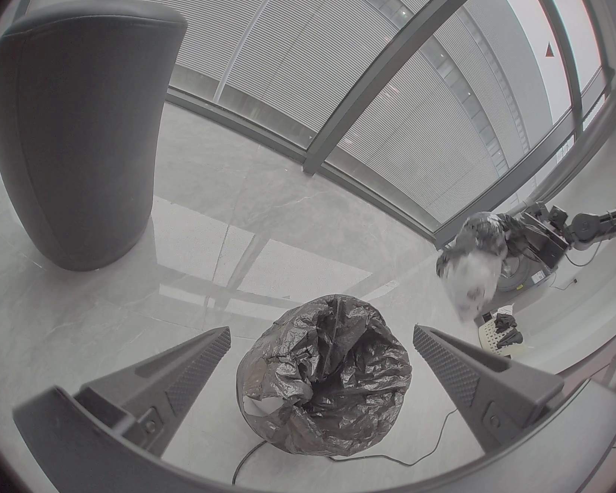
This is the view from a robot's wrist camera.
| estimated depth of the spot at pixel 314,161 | 97.8 cm |
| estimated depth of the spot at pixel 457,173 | 113.6 cm |
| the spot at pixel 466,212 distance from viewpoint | 139.1 cm |
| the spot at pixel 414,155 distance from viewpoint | 106.0 cm |
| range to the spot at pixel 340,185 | 117.9 cm |
